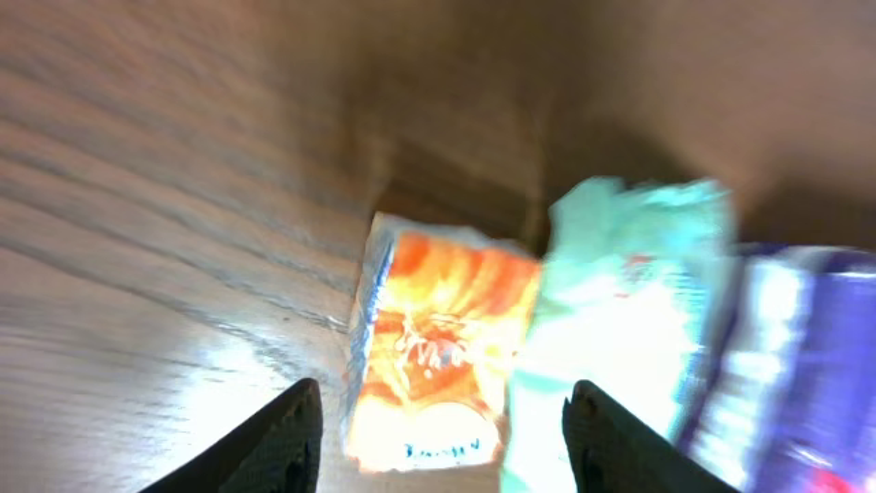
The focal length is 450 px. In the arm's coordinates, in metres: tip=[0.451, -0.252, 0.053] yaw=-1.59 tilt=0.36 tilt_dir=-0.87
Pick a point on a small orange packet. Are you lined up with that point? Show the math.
Small orange packet: pixel (448, 282)
Spot straight below the gripper: (409, 346)
Offset right in the image ≈ 0.012 m
Offset up in the image ≈ 0.016 m
Image right, in the arm's axes = (cos(yaw), sin(yaw)) = (cos(-1.59), sin(-1.59)) = (-0.019, -1.000)
Image up, in the arm's axes = (-sin(yaw), cos(yaw)) = (1.000, -0.019)
Move = offset right × image right + offset up × image up = 0.012 × (-0.019, -1.000) + 0.016 × (1.000, -0.019) = (0.016, -0.012) m
Target = tip + move = (0.451, -0.252) + (0.016, -0.012) = (0.467, -0.264) m
Distance to move = √(0.016² + (-0.012)²) = 0.02000 m
Lined up (within 0.02 m)? 0.02000 ≥ 0.02, so no
